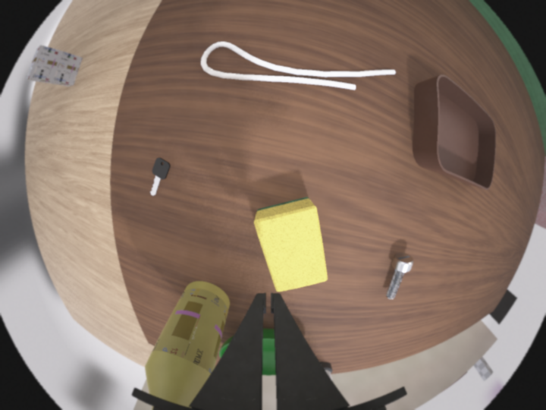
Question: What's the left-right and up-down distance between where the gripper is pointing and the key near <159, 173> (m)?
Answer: 0.121 left and 0.083 up

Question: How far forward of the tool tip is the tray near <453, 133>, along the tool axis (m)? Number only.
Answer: 0.077

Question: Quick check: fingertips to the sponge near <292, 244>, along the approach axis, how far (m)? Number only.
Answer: 0.043

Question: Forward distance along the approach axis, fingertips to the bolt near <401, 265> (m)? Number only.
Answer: 0.048

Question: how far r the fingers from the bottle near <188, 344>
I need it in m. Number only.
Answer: 0.099

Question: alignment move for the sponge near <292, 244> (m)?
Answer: 0.022 right and 0.021 up

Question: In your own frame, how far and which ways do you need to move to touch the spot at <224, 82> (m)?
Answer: 0.044 left, 0.175 up and 0.086 forward

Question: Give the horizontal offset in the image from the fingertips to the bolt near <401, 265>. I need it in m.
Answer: 0.169 right

